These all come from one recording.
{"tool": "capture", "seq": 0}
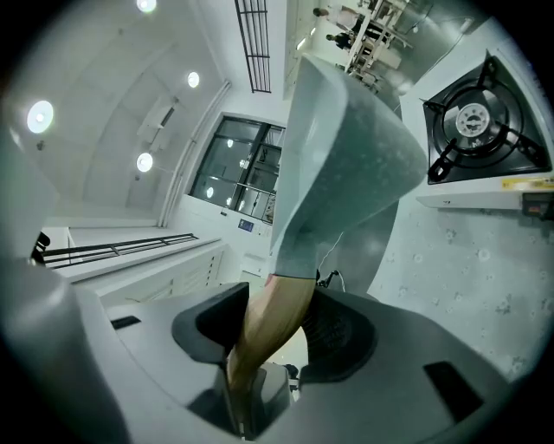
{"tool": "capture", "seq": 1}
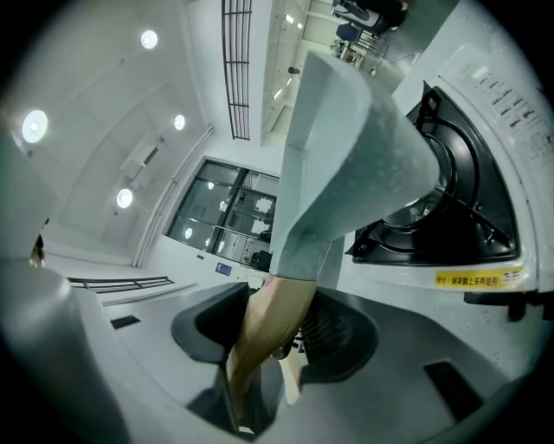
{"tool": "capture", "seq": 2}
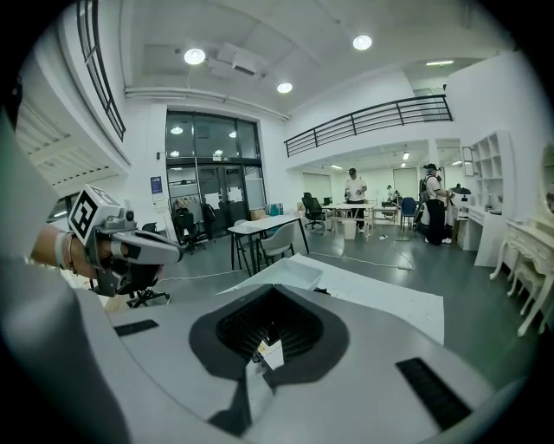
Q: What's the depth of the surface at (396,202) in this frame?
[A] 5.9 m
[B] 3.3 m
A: B
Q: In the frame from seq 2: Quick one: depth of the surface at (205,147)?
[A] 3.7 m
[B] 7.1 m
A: A
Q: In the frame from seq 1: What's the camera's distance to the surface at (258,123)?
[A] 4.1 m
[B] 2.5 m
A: A
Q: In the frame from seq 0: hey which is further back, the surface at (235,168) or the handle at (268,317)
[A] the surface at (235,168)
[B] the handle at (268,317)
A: A
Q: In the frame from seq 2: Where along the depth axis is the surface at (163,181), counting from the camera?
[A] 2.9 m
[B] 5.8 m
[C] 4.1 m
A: A
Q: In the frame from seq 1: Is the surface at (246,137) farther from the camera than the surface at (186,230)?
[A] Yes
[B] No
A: A
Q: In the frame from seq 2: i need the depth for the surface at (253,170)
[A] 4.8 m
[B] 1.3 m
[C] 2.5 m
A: A
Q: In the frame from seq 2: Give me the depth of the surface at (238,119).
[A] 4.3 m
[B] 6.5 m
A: A
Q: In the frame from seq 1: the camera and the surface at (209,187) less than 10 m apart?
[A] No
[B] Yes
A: B
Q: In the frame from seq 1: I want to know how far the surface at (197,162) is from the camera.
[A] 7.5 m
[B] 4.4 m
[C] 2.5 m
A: B
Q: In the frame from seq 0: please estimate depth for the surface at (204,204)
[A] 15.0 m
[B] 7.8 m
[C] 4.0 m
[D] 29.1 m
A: C
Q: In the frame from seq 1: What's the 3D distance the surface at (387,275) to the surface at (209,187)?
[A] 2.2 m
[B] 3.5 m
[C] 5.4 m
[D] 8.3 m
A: C
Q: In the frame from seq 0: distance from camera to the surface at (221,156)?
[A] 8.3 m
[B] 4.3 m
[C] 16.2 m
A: B
